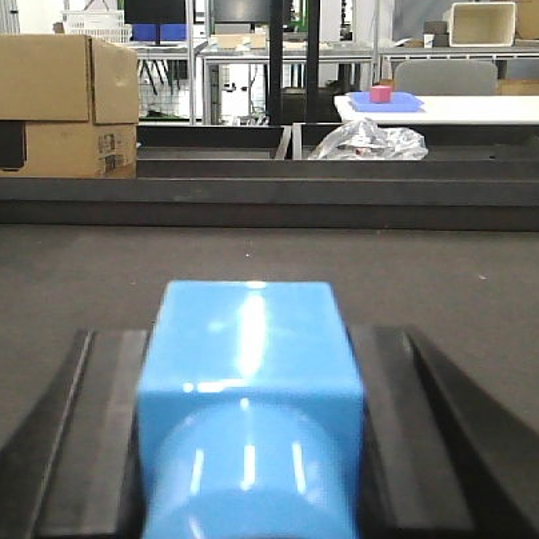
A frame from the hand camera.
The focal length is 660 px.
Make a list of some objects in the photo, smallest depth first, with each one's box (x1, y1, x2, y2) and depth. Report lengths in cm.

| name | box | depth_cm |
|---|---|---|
| clear plastic bag | [308, 119, 428, 160] | 165.7 |
| blue tray | [348, 92, 423, 113] | 222.6 |
| red cup | [370, 85, 394, 103] | 223.0 |
| gray chair | [395, 59, 498, 96] | 250.3 |

